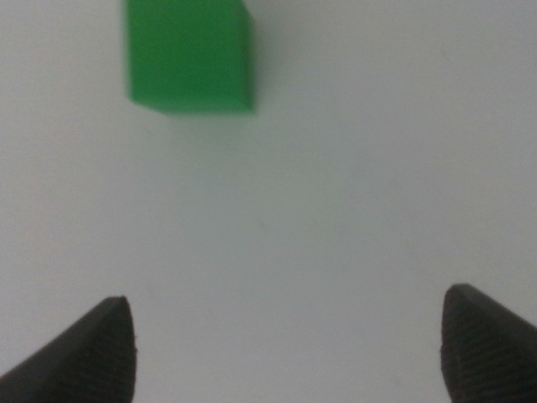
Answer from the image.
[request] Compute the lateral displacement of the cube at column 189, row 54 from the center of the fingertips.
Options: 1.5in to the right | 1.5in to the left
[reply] 1.5in to the left
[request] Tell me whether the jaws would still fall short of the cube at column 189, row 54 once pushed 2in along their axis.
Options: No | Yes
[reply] Yes
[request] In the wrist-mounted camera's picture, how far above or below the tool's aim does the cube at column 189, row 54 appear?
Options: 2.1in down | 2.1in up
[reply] 2.1in up
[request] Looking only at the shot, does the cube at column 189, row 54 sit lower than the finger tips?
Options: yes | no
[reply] no
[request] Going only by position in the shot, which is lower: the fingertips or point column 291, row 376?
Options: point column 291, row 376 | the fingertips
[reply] point column 291, row 376
